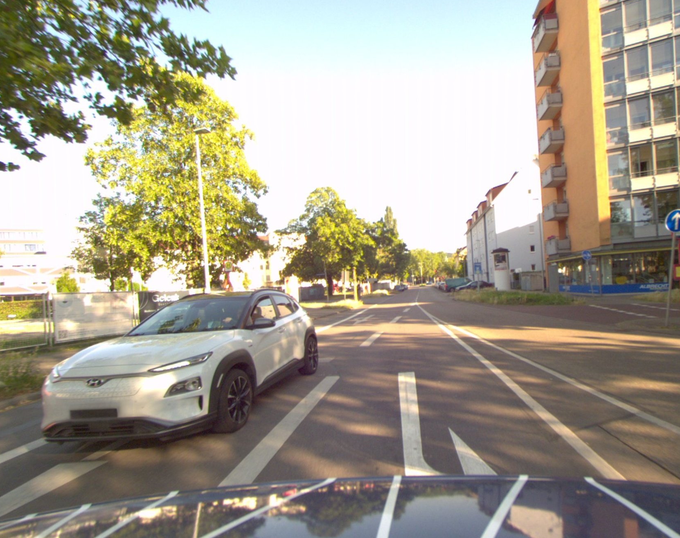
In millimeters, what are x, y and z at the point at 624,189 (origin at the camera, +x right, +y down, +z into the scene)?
(16455, -4631, 19570)

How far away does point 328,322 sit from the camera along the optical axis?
19.2m

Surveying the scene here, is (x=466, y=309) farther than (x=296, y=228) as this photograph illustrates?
No

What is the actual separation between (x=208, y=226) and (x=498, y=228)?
1692 inches

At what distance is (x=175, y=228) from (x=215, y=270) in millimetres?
3132

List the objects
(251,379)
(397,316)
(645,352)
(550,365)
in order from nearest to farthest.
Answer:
1. (251,379)
2. (550,365)
3. (645,352)
4. (397,316)

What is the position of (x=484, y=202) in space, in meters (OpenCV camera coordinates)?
(25.48, -11.60, 62.82)

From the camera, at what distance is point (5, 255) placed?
2874 centimetres

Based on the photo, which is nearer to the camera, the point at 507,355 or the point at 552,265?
the point at 507,355

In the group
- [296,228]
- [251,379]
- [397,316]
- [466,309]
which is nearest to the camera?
[251,379]

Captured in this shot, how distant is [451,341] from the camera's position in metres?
9.52

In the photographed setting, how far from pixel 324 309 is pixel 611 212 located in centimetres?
2054

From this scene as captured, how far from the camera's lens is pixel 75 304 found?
12.9 m

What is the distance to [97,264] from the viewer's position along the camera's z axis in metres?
28.0

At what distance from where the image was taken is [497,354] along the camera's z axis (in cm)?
758

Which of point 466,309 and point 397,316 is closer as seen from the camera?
point 397,316

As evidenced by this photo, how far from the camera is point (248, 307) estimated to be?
17.9 feet

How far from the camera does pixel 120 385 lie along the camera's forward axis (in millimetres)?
3699

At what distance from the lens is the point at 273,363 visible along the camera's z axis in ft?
17.3

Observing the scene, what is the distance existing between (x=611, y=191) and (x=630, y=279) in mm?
7887

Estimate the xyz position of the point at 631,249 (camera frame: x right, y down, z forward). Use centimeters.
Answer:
(1665, -113, 1906)

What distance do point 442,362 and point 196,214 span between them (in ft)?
55.4

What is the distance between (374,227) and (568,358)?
25994 mm
